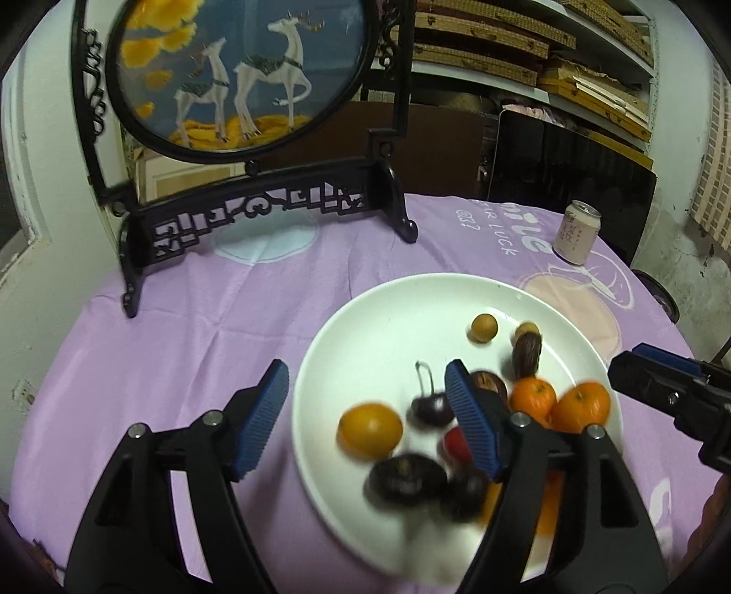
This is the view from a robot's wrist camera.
> please estimate depth for the spot at 527,172
Reply in plain English.
Relative to the camera, the spot at 527,172 sits at a depth of 85 centimeters.
> Locate the white plate with one point.
366,320
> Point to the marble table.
I can't see the marble table here.
> Depth estimate for the stem, please. Reply in plain English.
The stem appears at a camera distance of 21 centimeters.
> Distance from the spot at 581,437 to the yellow-orange fruit at 370,437? Reply in plain English.
The distance from the yellow-orange fruit at 370,437 to the spot at 581,437 is 11 centimeters.
> Estimate how far from the lens the spot at 380,507 is. Reply in plain English.
The distance from the camera to the spot at 380,507 is 13 centimeters.
